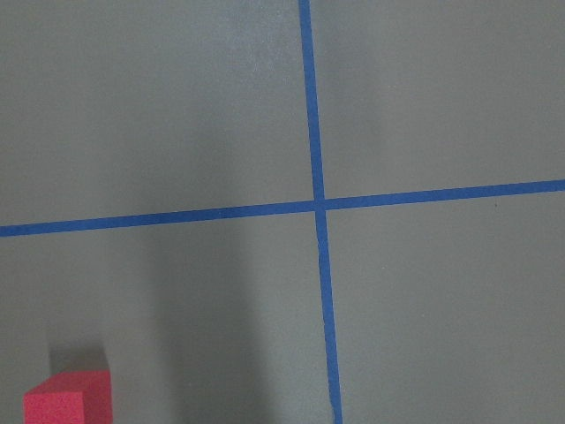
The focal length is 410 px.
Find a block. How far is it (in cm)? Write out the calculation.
Pixel: (73, 397)
Endpoints: (24, 397), (110, 397)
Apparent size = 110 - 24 = 86 px
Actual size ≈ 7.1 cm
Depth = focal length × actual size / apparent size = 410 × 7.1 / 86 = 33.8 cm
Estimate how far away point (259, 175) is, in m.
0.382
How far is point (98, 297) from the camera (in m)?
0.383
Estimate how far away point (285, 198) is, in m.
0.381
